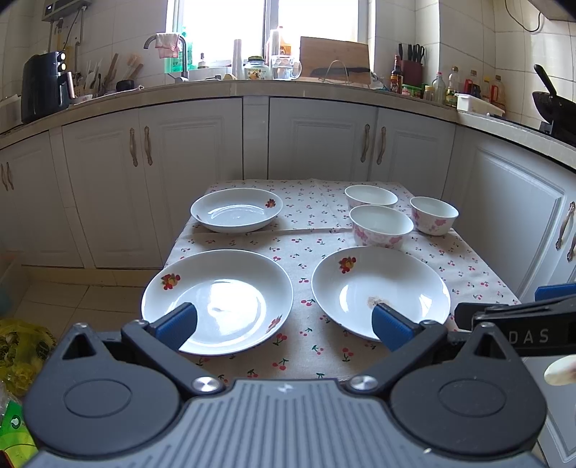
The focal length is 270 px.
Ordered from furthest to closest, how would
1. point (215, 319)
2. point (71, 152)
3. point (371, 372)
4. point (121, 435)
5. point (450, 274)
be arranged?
point (71, 152) > point (450, 274) > point (215, 319) > point (371, 372) > point (121, 435)

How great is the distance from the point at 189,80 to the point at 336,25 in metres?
0.853

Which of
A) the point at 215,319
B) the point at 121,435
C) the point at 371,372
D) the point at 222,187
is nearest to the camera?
the point at 121,435

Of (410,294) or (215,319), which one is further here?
(410,294)

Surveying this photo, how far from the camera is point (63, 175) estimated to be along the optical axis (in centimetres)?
79.3

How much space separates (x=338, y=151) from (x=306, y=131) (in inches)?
5.42

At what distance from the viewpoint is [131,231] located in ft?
3.179

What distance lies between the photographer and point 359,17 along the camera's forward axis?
1.050m

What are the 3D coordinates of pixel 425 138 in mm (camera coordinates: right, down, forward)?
(541, -400, 877)

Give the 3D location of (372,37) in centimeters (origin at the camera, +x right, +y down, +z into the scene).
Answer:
(46.3, -108.6, 106.3)

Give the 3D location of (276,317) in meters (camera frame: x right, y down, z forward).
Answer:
(-0.010, 0.082, 0.284)

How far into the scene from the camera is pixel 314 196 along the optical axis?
0.636 metres

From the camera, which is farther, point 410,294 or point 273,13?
point 273,13

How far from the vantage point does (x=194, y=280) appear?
34.8 cm

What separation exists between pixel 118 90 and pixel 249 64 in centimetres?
68.5

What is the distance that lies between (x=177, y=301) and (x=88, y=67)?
1489 mm

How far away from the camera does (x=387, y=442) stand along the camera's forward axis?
0.126 feet

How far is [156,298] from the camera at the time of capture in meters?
0.296

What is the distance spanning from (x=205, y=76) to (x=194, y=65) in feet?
0.402

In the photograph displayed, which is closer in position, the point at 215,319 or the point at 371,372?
the point at 371,372

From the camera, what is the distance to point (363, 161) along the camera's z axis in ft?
3.014

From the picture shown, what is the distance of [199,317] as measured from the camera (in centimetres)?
29.9

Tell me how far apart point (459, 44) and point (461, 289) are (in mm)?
1316
